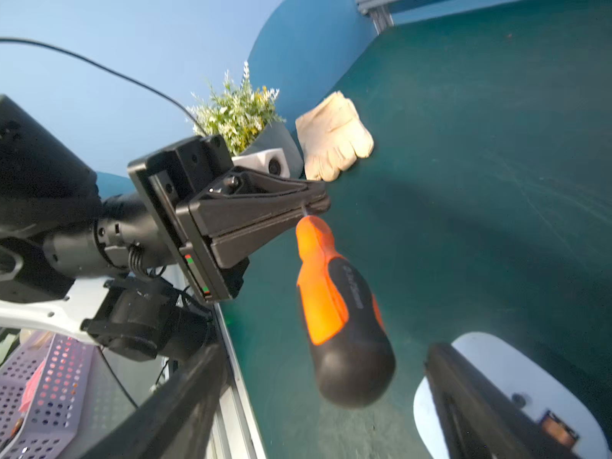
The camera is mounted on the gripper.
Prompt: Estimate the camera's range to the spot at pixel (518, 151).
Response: Approximately 28.1 centimetres

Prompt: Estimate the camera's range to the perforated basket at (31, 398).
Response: Approximately 49.9 centimetres

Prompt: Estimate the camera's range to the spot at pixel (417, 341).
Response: Approximately 24.9 centimetres

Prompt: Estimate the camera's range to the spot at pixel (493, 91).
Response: Approximately 34.3 centimetres

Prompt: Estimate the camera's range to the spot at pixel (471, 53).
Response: Approximately 41.1 centimetres

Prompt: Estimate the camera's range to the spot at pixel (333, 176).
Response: Approximately 44.1 centimetres

